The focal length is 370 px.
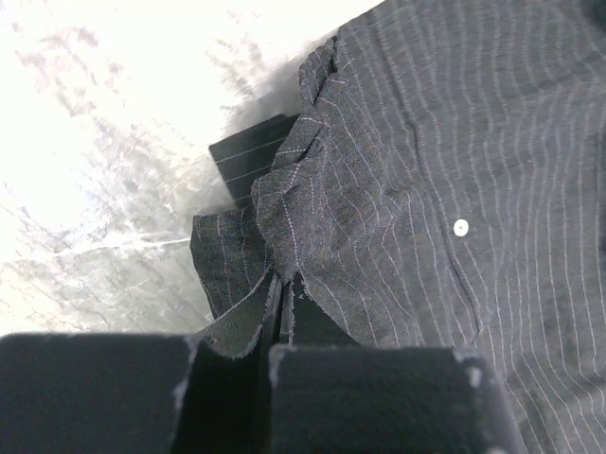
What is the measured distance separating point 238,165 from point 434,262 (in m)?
0.142

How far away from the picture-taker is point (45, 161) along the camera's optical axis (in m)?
0.169

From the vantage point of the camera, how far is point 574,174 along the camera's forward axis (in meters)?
0.275

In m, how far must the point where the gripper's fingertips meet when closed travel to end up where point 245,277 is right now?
0.049

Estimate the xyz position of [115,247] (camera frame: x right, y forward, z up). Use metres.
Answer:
(-0.095, 0.189, -0.009)

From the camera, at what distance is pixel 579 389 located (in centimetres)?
30.5

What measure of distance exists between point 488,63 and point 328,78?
0.115 meters

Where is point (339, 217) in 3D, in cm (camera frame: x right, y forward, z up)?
(2.1, 21.1, 0.7)

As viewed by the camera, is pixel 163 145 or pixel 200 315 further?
pixel 200 315

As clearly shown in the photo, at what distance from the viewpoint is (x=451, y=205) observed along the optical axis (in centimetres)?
24.4

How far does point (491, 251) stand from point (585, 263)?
9.6 cm

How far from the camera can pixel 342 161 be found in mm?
210

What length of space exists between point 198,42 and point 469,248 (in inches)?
8.27

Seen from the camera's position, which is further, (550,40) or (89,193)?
(550,40)

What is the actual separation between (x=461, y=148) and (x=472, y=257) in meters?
0.076

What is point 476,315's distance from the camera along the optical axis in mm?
263

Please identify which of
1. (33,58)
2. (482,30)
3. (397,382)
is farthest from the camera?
(482,30)

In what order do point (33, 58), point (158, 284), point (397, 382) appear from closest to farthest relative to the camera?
point (397, 382)
point (33, 58)
point (158, 284)

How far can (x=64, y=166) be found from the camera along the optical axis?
0.172 m

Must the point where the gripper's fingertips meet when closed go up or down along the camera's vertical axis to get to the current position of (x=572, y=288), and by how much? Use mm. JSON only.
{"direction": "down", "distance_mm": 30}

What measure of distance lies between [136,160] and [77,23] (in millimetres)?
63

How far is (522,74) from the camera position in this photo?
24.2cm

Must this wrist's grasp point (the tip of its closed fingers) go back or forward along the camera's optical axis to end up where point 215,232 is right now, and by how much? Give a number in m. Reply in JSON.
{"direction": "forward", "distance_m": 0.043}

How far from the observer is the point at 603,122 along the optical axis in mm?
269

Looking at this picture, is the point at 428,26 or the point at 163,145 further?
the point at 428,26

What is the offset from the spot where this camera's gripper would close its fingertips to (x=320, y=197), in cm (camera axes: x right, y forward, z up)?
(1.6, 3.9, 3.4)

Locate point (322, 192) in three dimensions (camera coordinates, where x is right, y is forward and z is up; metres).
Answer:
(0.011, 0.192, 0.019)
